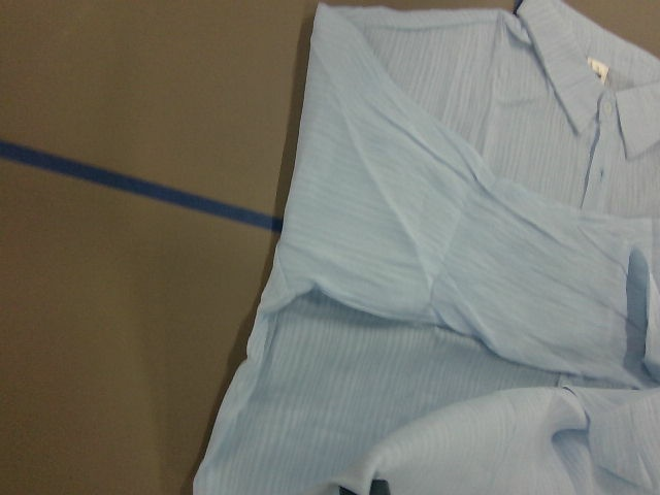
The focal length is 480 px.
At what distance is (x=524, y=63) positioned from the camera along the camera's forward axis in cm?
42.7

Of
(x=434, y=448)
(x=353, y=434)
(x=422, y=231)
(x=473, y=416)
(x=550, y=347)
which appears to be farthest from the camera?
(x=550, y=347)

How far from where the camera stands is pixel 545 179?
1.372 feet

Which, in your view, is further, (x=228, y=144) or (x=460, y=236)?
(x=460, y=236)

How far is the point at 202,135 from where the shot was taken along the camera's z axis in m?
0.32

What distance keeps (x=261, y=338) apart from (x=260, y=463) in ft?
0.26

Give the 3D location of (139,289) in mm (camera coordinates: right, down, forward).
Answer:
(-118, 24, 297)

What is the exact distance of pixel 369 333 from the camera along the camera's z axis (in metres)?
0.34

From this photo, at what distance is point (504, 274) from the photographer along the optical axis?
38.5 centimetres

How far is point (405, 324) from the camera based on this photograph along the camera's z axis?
35.1cm

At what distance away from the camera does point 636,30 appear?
0.49 meters

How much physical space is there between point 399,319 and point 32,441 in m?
0.24

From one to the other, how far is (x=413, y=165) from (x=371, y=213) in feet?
0.18

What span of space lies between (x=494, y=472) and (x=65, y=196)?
0.28 m

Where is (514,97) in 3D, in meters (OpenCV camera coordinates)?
(0.159, -0.133, 0.416)

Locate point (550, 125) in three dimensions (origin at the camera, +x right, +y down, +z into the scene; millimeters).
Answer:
(196, -112, 428)

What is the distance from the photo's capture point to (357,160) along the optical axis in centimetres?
35.8

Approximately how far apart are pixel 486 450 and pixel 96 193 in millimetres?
261

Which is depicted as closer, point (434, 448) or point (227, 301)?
point (434, 448)

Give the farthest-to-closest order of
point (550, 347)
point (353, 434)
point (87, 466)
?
1. point (550, 347)
2. point (353, 434)
3. point (87, 466)

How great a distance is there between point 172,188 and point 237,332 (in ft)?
0.34

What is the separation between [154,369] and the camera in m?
0.29

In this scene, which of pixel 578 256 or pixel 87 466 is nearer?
pixel 87 466
